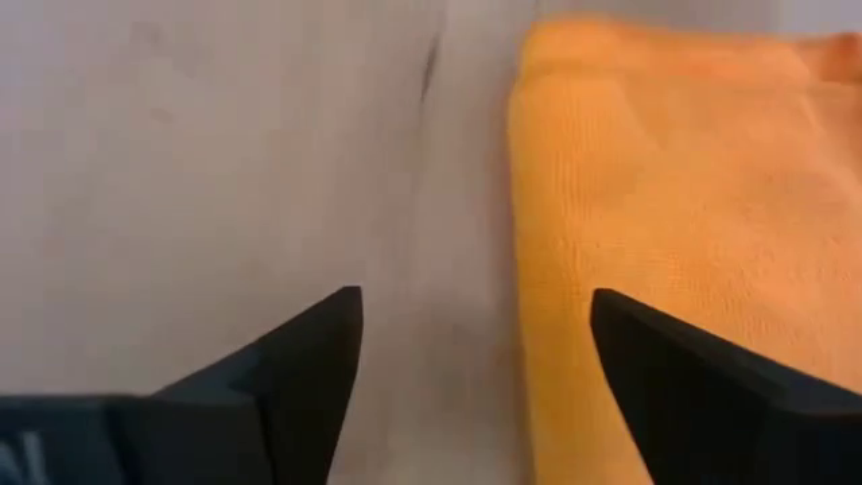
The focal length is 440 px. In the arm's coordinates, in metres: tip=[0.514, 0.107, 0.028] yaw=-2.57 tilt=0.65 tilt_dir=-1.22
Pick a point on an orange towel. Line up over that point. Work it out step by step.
Orange towel: pixel (687, 132)
Spot straight below the gripper: (448, 328)
Offset right in the picture ≈ 0.082 m
Offset up in the picture ≈ 0.067 m
Picture right, in the arm's axes = (cos(yaw), sin(yaw)) = (cos(-2.57), sin(-2.57)) = (-0.841, -0.541)
Picture up, in the arm's axes = (-sin(yaw), cos(yaw)) = (0.541, -0.841)
Move = offset right · picture right + offset up · picture up = 0.082 · (-0.841, -0.541) + 0.067 · (0.541, -0.841) = (-0.033, -0.101) m
Goal = tip + move = (0.514, 0.107) + (-0.033, -0.101) = (0.481, 0.006) m
Distance to move = √((-0.033)² + (-0.101)²) = 0.106 m
Lined up already (within 0.02 m)? 0.106 ≥ 0.02, so no
